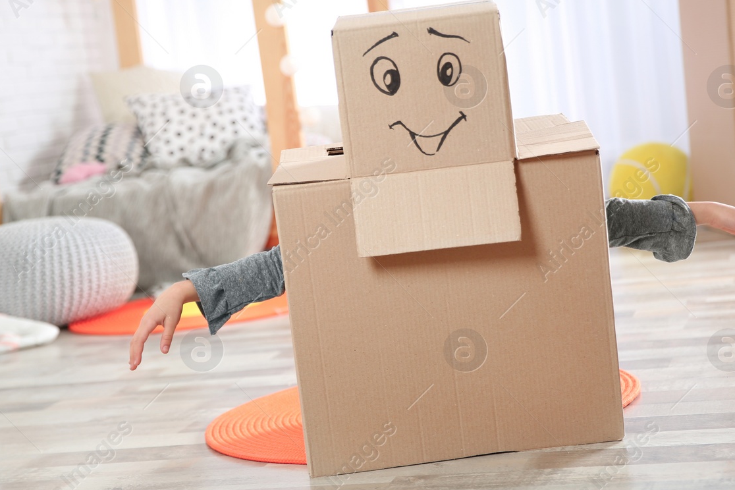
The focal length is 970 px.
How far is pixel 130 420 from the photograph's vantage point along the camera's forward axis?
1.92m

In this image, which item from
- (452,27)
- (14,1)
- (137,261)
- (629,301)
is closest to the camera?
(452,27)

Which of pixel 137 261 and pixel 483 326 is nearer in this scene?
pixel 483 326

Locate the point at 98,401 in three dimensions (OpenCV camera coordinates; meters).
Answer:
(-0.58, 0.34, 2.09)

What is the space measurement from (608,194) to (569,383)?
242 cm

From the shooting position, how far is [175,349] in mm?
2492

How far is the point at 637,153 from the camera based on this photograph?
3.49 metres

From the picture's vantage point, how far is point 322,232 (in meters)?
1.40

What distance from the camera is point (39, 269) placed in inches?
113

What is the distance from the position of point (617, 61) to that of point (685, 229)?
2432 mm

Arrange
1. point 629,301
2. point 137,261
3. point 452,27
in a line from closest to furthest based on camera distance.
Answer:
1. point 452,27
2. point 629,301
3. point 137,261

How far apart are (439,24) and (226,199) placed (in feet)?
6.79

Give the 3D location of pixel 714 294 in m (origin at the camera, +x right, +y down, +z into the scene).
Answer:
(0.85, 0.12, 2.42)

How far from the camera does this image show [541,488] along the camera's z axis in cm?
134

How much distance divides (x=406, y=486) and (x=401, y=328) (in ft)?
0.74

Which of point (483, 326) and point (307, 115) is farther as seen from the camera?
point (307, 115)

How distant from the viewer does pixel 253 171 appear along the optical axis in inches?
130

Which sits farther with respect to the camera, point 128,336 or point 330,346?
point 128,336

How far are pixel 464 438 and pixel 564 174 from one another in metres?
0.42

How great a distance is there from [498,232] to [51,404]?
1.21m

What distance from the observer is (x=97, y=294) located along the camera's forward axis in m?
2.96

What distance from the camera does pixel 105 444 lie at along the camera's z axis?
1.78m

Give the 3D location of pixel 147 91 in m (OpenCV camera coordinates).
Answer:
(-0.93, -0.64, 4.05)
